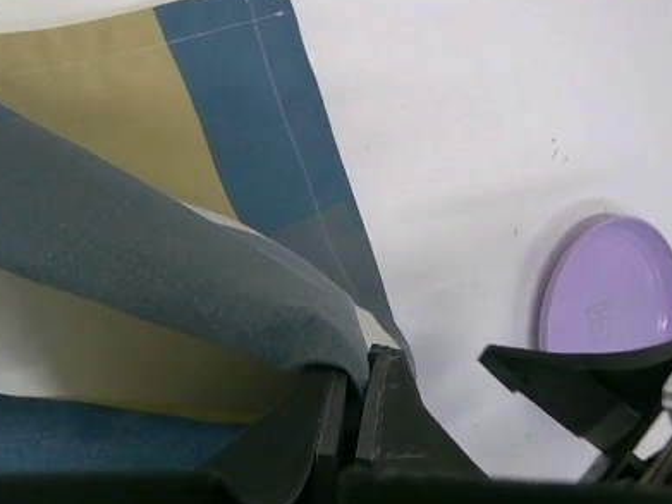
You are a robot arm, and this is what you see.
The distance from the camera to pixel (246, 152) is 17 inches.
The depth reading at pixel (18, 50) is 14 inches.
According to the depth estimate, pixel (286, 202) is 17 inches from the camera.
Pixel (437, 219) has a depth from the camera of 20 inches.
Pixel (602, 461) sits 12 inches from the camera.
